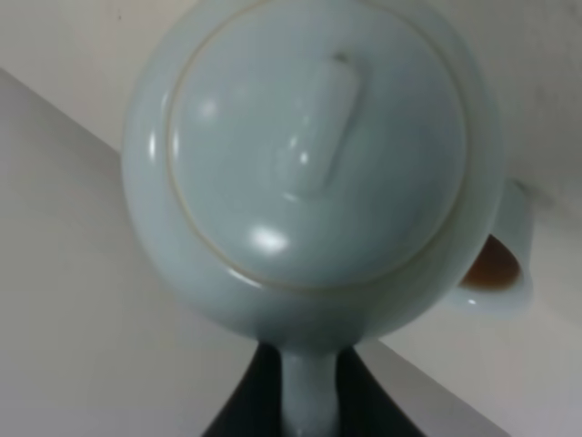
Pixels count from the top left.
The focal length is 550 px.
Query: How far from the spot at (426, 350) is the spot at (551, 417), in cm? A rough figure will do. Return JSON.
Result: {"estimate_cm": 8}
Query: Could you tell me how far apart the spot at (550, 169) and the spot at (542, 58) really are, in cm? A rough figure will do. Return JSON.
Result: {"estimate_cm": 5}
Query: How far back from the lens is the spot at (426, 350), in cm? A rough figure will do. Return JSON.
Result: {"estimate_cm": 36}
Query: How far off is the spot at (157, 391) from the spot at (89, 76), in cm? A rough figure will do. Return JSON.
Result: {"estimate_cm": 23}
